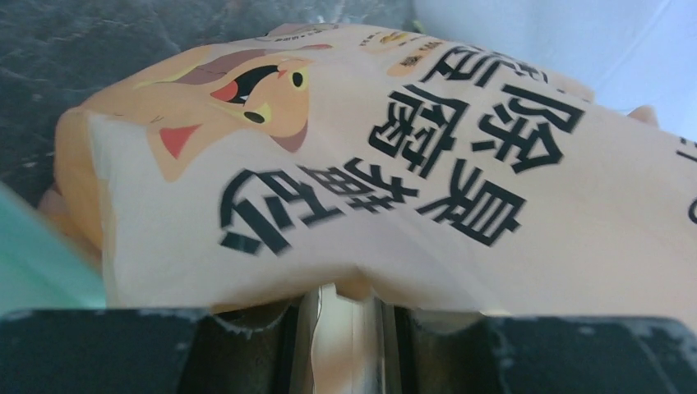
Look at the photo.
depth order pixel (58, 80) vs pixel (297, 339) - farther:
pixel (58, 80)
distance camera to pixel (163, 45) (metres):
0.22
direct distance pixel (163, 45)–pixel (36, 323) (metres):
0.24
